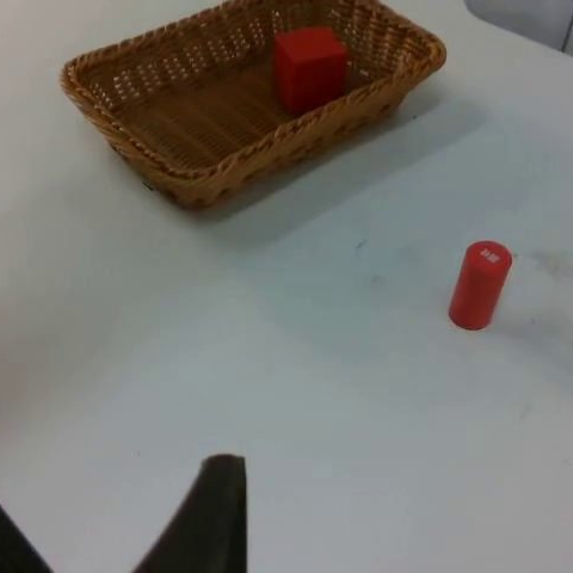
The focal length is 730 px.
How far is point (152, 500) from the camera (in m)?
0.417
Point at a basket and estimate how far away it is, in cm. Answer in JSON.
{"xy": [179, 96], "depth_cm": 66.3}
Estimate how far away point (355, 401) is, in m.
0.461
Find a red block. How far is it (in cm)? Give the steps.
Position in the image: (309, 56)
Edges: (275, 73), (345, 67)
Size in the image = sqrt((345 - 275)**2 + (73 - 67)**2) = 70 px
Real size ~ 6.1 cm
Distance from the camera = focal length * real size / size in the image = 730 * 6.1 / 70 = 63.6 cm
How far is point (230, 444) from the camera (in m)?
0.441
